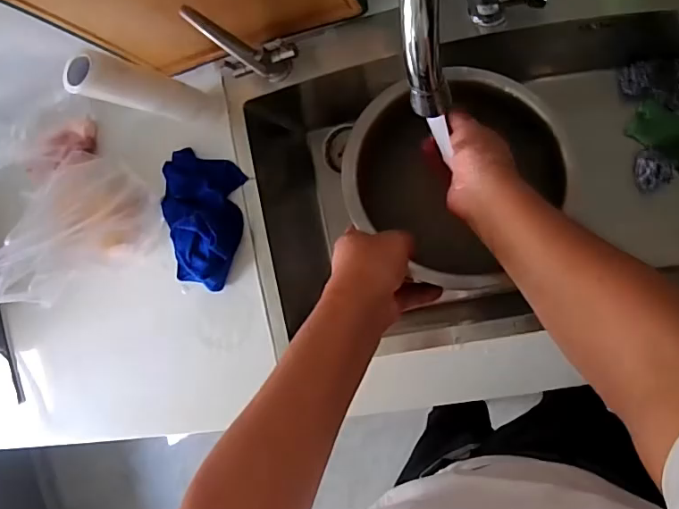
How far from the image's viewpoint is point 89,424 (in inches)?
33.69

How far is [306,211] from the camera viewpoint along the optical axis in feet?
3.062

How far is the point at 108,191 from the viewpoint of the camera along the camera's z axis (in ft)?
2.281

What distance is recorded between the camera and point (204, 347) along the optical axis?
2.504ft

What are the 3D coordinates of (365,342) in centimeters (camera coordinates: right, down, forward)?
(2.1, 7.1, 44.4)

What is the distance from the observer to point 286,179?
962 millimetres

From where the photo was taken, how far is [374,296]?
1.479ft

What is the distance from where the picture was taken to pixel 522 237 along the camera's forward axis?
425 mm

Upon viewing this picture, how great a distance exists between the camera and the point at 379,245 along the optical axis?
488 mm

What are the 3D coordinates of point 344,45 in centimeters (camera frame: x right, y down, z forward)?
(0.3, -29.8, 73.8)

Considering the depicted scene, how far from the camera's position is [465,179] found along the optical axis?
19.19 inches

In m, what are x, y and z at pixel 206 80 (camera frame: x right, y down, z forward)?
(-0.191, -0.255, 0.748)
